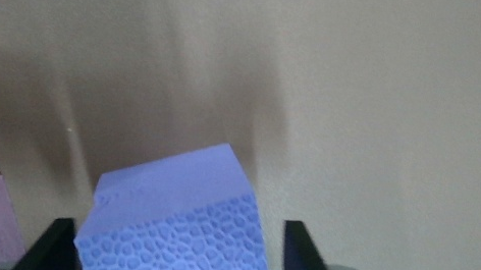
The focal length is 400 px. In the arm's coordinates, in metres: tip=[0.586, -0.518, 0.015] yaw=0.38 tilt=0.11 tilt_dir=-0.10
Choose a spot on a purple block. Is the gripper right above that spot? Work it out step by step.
Purple block: at (175, 257)
Going straight down, the gripper lands at: (179, 246)
Error right in the image ≈ -0.002 m
Error up in the image ≈ 0.018 m, after correcting for the viewing angle (in raw pixels, the point is below the landing spot)
Image right, in the arm's axes = (cos(yaw), sin(yaw)) = (cos(0.38), sin(0.38)) = (0.929, 0.371)
Image up, in the arm's axes = (-sin(yaw), cos(yaw)) = (-0.371, 0.929)
Move = error right * image right + error up * image up = -0.002 * (0.929, 0.371) + 0.018 * (-0.371, 0.929) = (-0.009, 0.016) m
Target = tip + move = (0.586, -0.518) + (-0.009, 0.016) = (0.577, -0.502) m
Length of the move = sqrt((-0.009)^2 + 0.016^2) = 0.018 m
Lined up (within 0.02 m)? 0.018 < 0.02, so yes
